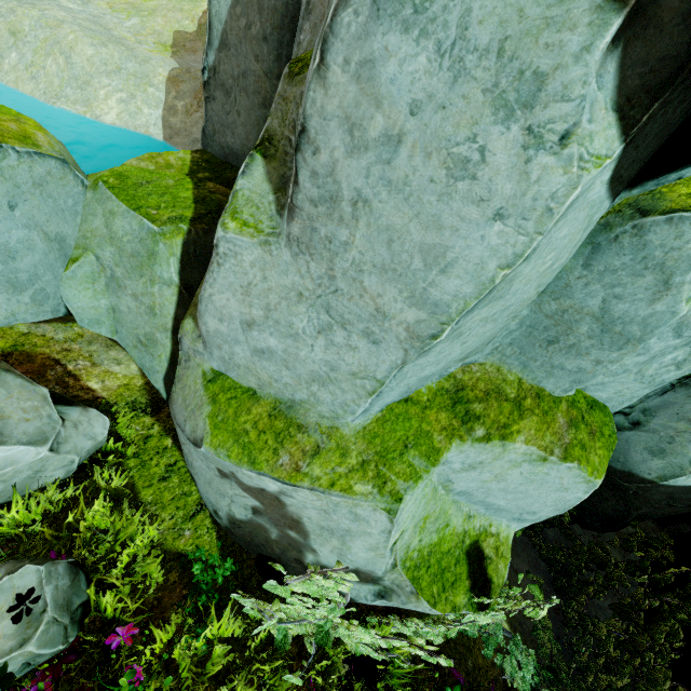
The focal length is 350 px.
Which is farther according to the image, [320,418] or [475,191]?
[320,418]

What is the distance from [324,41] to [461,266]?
4.41 ft

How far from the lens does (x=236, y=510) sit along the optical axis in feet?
12.4

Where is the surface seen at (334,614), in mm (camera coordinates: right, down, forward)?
(-98, 2321, 2977)

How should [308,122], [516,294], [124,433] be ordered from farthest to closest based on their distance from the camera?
1. [124,433]
2. [516,294]
3. [308,122]

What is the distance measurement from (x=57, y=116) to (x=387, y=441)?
1336 inches

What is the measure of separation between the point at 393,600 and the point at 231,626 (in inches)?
65.0

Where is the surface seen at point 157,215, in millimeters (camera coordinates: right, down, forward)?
(-2537, -1752, 4652)

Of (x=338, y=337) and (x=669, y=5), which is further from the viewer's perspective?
(x=338, y=337)

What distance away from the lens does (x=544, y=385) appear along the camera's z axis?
11.4ft

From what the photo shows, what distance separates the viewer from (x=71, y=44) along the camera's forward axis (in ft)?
81.4

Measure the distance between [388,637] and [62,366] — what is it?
4802mm

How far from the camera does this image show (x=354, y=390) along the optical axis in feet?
9.41

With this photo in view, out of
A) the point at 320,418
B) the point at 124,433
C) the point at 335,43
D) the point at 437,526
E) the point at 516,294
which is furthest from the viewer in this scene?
the point at 124,433

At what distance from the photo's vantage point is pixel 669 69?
4.90 feet

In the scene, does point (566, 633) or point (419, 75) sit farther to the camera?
point (566, 633)

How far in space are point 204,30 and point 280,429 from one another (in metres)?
41.8

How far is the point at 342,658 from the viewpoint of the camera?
3.63 metres

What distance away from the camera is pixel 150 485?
4.05 metres

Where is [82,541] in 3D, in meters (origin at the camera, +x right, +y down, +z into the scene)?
(-2.48, 1.85, 3.26)

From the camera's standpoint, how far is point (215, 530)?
13.6 ft

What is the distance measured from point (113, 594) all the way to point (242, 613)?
130cm

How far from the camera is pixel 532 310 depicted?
10.0 feet
